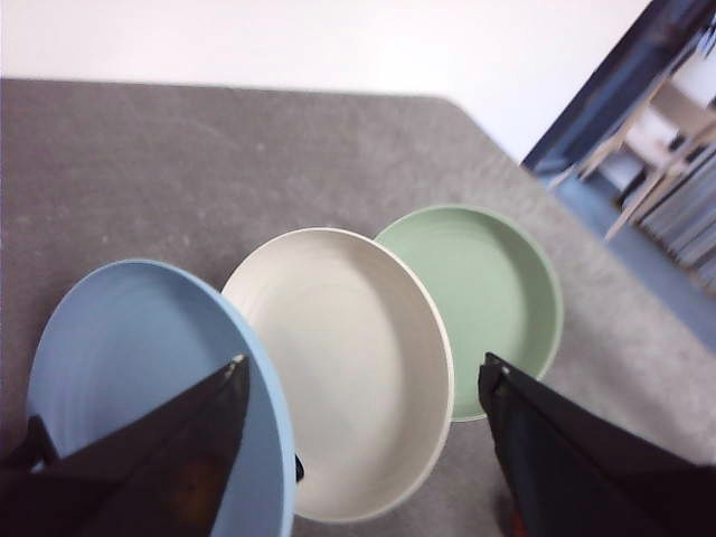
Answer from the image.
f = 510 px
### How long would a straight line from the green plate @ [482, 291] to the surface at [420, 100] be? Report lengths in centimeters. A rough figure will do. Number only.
61

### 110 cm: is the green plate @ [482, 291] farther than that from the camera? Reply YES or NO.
NO

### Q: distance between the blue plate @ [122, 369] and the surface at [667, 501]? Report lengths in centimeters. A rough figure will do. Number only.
31

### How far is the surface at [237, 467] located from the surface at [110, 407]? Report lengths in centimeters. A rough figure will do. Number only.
11

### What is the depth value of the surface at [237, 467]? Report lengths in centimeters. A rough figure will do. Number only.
25

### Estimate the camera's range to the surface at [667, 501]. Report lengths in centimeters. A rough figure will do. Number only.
7

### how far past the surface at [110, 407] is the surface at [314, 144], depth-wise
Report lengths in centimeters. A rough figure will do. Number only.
42

